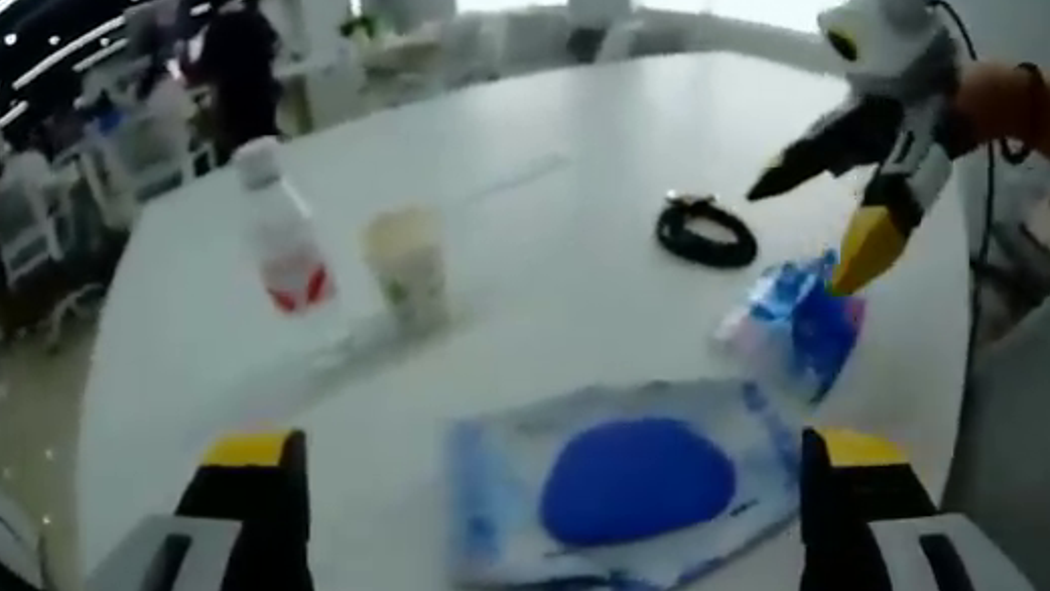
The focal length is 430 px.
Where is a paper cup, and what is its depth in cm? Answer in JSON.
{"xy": [402, 239], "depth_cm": 30.6}
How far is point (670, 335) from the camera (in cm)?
31.8
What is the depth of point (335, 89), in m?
2.604
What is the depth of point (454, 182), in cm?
57.0
